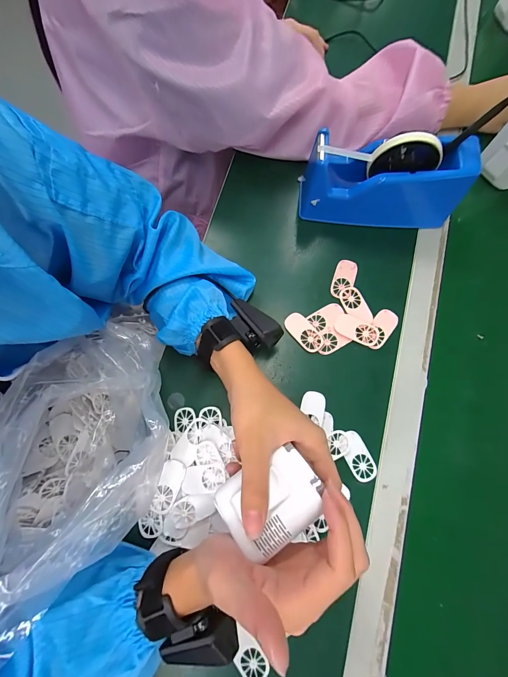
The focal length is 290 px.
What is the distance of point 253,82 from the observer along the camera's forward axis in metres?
0.340

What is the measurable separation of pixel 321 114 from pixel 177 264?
0.912 ft

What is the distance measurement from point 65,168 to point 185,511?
0.349 m

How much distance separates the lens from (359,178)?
0.400 meters

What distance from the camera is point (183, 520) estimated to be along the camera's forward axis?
12.79 inches

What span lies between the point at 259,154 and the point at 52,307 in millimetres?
373

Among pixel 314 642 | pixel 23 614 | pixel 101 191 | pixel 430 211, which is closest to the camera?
pixel 23 614

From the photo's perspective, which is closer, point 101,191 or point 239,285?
point 101,191

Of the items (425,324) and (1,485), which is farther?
(425,324)

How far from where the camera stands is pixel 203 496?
325 mm

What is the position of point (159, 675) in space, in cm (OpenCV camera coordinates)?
(-9.8, 35.1, 30.6)

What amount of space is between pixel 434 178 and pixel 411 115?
0.379 ft

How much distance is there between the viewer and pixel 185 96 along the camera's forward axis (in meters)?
0.371

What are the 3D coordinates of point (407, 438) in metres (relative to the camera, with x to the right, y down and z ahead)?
(0.188, 0.123, 0.360)

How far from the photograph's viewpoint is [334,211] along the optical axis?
0.405 metres

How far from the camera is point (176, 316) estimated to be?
12.19 inches

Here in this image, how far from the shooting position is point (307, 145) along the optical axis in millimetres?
427

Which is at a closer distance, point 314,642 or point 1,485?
point 1,485

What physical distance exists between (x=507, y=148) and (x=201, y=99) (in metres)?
0.414

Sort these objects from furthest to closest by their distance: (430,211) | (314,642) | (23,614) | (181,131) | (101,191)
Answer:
(181,131) > (430,211) > (314,642) > (101,191) > (23,614)

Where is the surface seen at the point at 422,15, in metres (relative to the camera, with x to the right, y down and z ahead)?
(0.337, -0.644, 0.586)

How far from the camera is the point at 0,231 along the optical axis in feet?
0.637

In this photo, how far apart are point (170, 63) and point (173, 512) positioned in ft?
1.691
